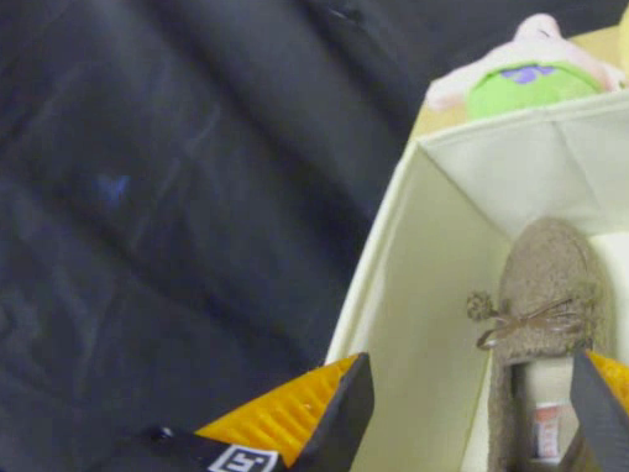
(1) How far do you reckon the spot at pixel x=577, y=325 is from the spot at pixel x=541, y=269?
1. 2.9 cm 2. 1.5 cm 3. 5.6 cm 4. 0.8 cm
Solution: 3
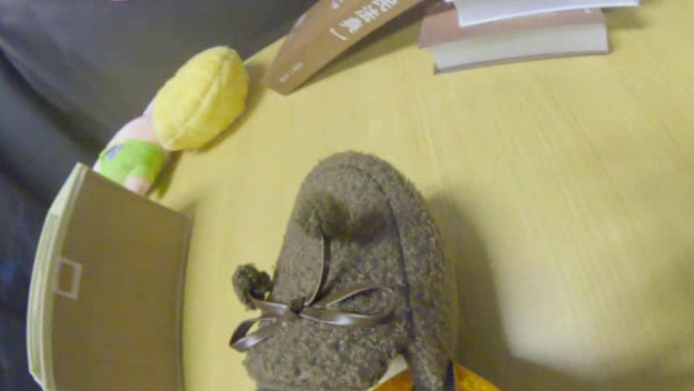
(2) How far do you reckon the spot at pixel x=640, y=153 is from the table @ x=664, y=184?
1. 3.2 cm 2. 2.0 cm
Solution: 1
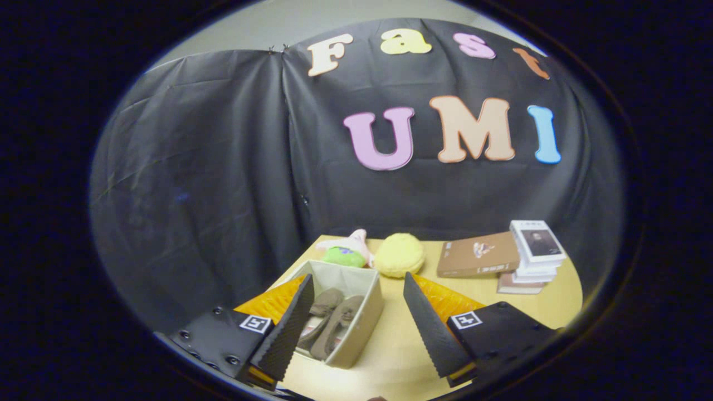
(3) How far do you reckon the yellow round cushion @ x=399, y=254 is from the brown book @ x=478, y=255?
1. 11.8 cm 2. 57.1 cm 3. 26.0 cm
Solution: 3
